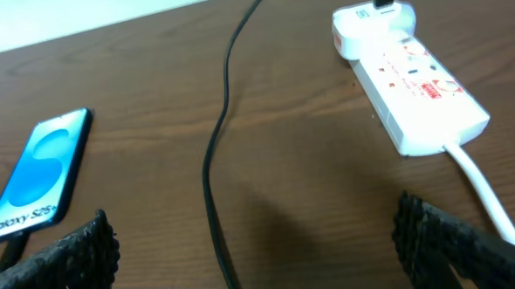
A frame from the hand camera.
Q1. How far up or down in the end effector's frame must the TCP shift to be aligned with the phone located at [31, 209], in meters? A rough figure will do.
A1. 0.10 down

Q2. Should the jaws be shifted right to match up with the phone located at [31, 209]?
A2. no

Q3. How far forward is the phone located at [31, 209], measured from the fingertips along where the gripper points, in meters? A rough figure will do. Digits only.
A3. 0.13

